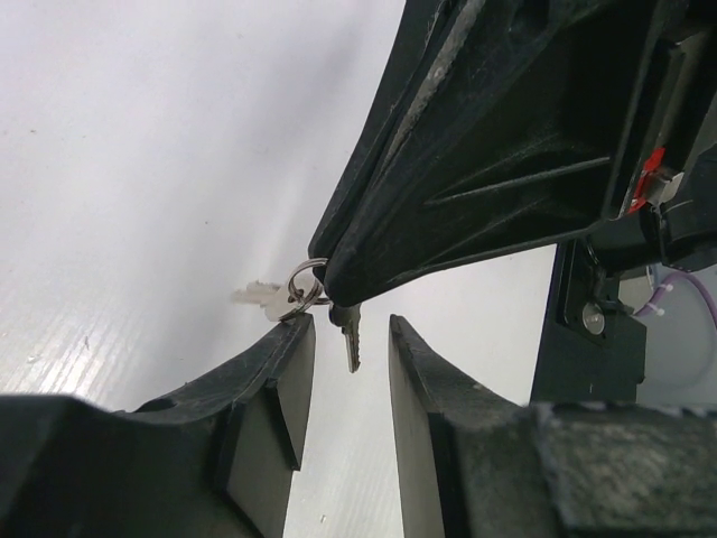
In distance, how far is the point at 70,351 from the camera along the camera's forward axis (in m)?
0.217

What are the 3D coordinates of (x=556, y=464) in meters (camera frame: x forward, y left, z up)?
(0.031, -0.014, -0.014)

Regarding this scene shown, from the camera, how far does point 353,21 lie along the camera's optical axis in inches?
13.72

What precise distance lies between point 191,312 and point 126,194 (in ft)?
0.248

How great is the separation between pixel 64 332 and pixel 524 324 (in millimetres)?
322

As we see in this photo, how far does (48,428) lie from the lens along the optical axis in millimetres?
33

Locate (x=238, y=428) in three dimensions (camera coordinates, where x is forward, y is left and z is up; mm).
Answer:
(63, 18, -23)

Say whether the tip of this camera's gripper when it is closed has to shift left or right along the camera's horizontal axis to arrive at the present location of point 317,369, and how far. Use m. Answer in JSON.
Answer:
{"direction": "left", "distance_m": 0.024}

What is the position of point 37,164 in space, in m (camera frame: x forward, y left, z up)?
(0.228, 0.171, 0.057)

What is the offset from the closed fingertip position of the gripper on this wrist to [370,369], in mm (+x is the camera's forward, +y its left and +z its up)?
(143, -9, -48)

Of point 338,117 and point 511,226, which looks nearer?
point 511,226

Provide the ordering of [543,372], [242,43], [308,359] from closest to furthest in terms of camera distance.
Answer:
[308,359] < [242,43] < [543,372]

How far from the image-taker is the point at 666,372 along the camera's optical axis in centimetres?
44.8

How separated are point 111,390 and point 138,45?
204mm

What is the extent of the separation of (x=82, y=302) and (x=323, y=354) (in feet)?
0.448

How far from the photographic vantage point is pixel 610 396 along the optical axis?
1.292 ft

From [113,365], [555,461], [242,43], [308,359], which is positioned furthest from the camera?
[242,43]

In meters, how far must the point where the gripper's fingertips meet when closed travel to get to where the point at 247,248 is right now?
0.142

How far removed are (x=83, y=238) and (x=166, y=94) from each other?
102 mm

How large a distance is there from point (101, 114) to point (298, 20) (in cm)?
16.0

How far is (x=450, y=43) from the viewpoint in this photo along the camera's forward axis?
91mm

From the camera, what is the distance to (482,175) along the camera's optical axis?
0.349 feet

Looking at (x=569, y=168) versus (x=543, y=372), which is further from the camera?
(x=543, y=372)

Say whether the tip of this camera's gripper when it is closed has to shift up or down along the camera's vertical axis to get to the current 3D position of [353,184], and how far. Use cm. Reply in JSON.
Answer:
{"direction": "up", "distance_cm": 3.8}

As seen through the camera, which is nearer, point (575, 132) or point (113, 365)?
point (575, 132)

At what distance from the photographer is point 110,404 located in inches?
8.70

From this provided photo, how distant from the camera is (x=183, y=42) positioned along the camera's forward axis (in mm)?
279
